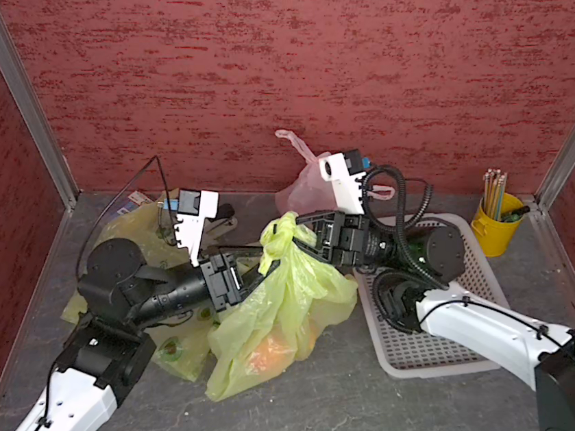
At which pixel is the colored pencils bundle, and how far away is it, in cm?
(495, 180), 102.4 cm
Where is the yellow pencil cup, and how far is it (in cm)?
(497, 238), 107.1 cm
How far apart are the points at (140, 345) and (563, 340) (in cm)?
44.4
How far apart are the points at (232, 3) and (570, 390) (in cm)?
79.8
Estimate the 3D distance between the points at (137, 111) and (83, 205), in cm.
28.9
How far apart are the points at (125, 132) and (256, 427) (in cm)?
69.8
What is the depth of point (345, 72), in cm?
99.2
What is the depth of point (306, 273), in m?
0.599
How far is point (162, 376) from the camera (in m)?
0.934
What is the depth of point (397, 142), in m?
1.130
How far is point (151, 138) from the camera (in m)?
1.138
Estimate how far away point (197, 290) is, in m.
0.581
